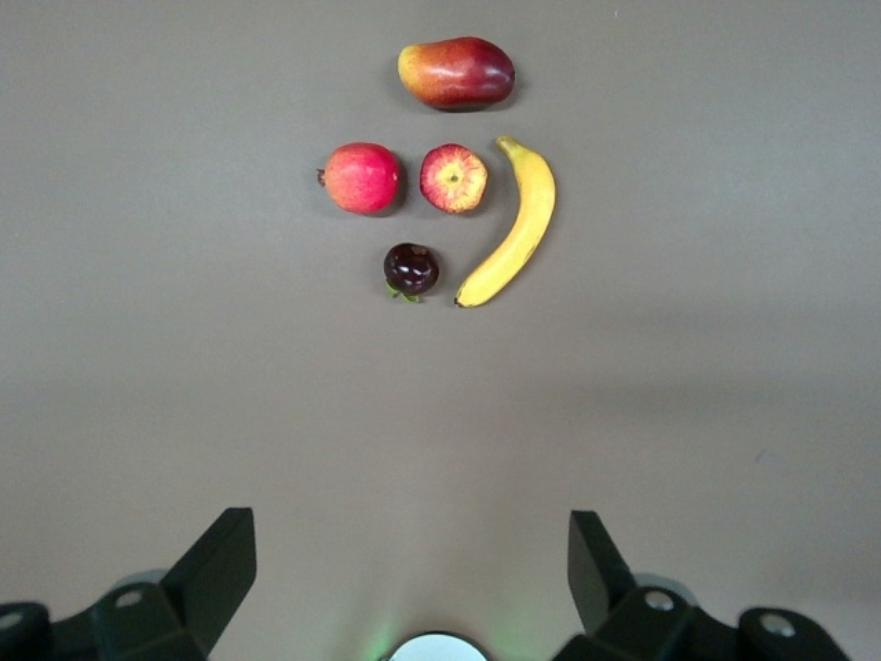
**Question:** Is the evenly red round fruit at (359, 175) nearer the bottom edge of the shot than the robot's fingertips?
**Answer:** No.

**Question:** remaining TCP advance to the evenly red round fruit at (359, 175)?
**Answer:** Estimated 39.7 cm.

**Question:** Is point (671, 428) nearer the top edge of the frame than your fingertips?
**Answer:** Yes.

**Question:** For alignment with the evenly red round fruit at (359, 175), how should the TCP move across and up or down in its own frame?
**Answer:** Go 7.7 cm left and 19.2 cm up.

